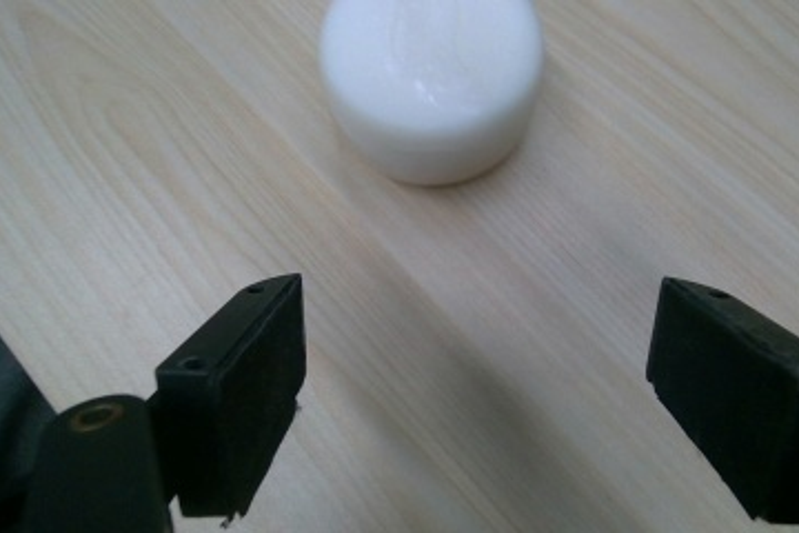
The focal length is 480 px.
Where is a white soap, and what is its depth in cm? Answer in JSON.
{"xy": [429, 61], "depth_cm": 12.8}
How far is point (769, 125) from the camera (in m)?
0.163
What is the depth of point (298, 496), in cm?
13.9
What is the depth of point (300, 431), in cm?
14.3
